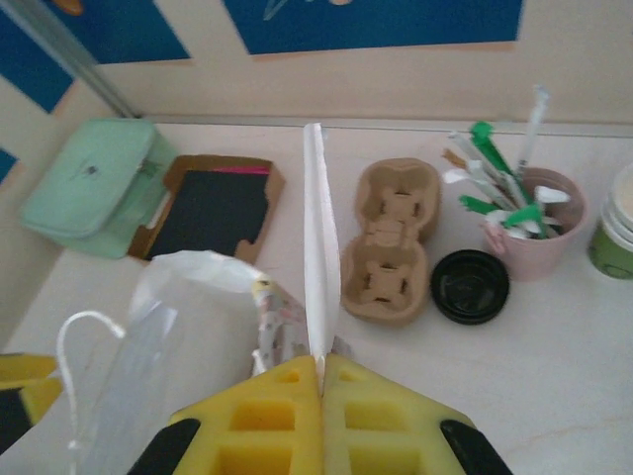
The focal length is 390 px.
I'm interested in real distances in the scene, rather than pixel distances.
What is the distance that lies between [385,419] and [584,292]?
1.633 feet

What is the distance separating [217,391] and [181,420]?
1.290 feet

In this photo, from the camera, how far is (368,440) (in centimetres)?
5.9

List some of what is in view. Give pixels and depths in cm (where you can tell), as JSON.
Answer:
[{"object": "spare carriers", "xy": [392, 242], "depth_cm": 47.8}, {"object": "worktop", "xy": [554, 396], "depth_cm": 42.4}, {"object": "bag", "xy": [199, 297], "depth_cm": 39.2}, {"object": "white wrapped straw", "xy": [316, 237]}]

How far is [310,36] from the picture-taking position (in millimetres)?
597

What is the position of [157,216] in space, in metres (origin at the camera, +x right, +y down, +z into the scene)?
(-0.293, -0.040, 0.725)

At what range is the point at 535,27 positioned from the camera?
0.483m

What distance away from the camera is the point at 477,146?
1.225 feet

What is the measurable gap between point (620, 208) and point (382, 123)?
1.347 ft

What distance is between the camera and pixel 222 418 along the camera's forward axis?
64mm

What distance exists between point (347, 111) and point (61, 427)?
0.699 m

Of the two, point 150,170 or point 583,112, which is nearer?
point 583,112

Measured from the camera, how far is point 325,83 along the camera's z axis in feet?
2.215

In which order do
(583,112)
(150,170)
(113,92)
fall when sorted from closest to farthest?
(583,112), (150,170), (113,92)

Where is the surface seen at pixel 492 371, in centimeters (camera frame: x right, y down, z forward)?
(20.8, 15.7, 45.3)

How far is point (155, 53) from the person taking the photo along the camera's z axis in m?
0.734

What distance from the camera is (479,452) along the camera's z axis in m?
0.056

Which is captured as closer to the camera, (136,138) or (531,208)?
(531,208)
